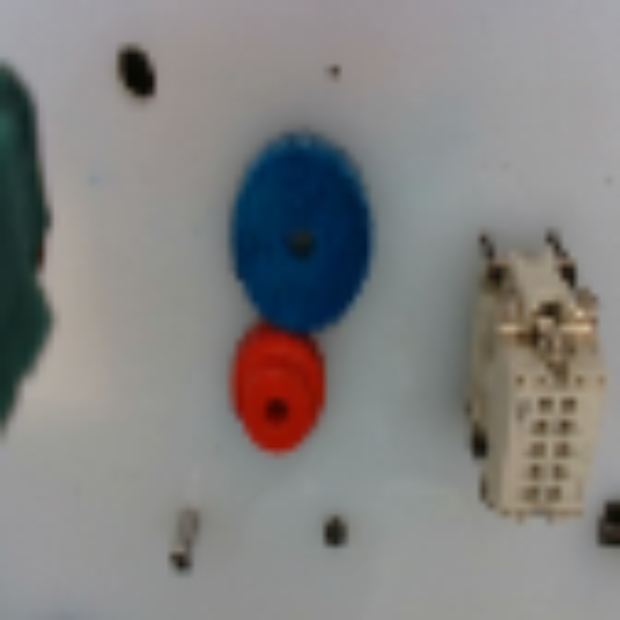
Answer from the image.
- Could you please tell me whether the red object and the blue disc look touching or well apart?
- Touching
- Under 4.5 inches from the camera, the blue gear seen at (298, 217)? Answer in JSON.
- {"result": false}
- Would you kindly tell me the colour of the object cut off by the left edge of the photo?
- The object at the left edge is dark green.
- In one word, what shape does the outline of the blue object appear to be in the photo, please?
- Oval
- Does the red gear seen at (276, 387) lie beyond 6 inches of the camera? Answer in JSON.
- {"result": true}
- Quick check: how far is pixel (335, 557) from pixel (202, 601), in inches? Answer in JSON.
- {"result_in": 4.4}
